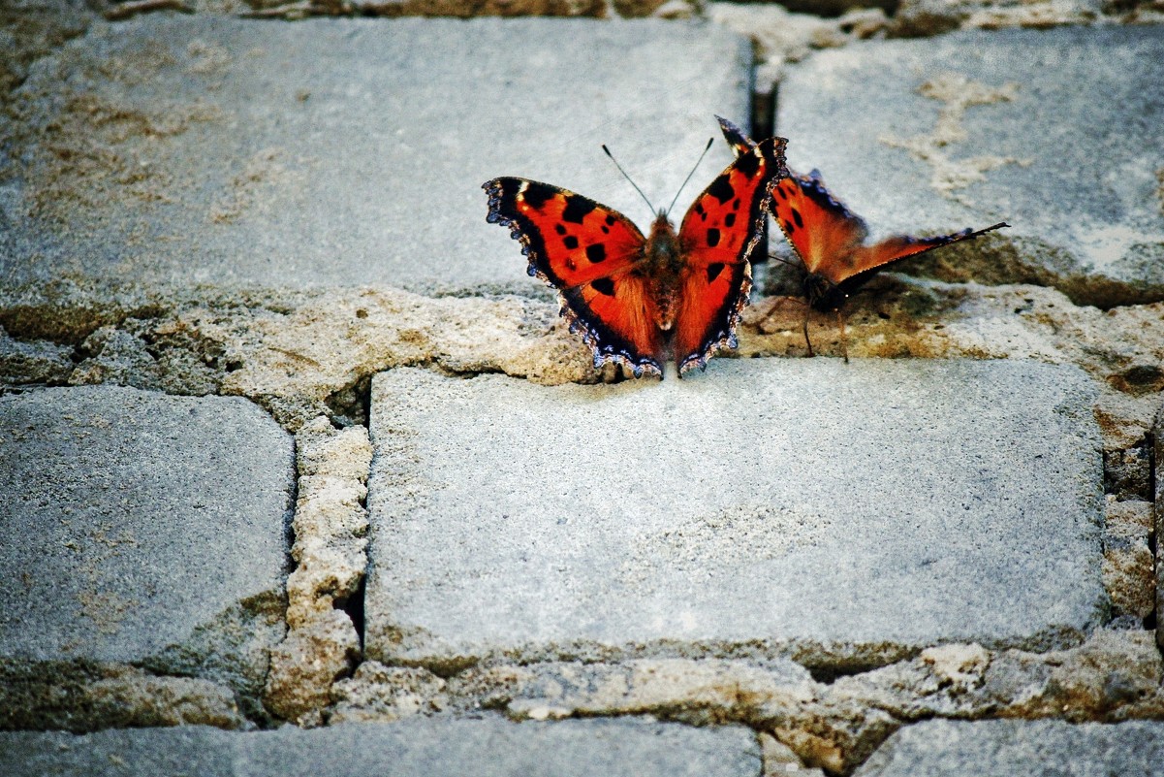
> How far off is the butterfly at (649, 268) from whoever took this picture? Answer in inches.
It's about 11.7 in away.
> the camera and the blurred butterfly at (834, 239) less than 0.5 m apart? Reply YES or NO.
YES.
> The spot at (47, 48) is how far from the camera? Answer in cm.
Approximately 34.8 cm.
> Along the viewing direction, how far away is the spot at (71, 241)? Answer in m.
It's 0.311 m away.
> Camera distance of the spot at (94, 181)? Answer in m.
I'd say 0.322 m.
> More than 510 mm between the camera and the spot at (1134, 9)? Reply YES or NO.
NO.
